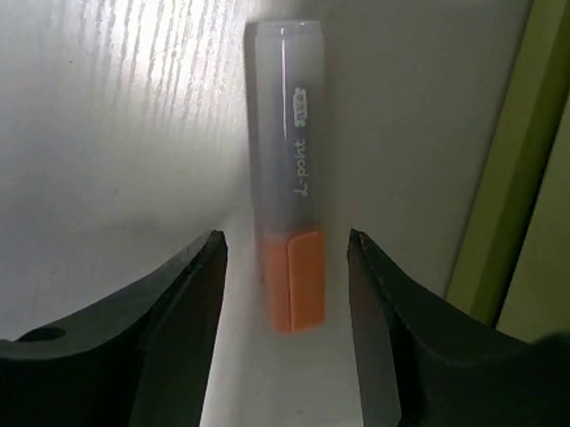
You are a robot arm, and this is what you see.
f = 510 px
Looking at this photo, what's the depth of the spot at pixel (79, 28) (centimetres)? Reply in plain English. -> Maybe 14.2 cm.
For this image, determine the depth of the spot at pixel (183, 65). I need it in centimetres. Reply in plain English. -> Looks like 15.8 cm.
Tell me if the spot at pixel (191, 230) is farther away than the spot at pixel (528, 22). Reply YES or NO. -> NO.
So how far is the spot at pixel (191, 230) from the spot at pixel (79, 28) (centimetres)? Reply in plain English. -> 7.4 cm or so.
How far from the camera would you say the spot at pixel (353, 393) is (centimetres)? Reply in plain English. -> About 25.1 cm from the camera.
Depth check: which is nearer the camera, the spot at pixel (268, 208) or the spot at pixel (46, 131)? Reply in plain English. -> I'd say the spot at pixel (46, 131).
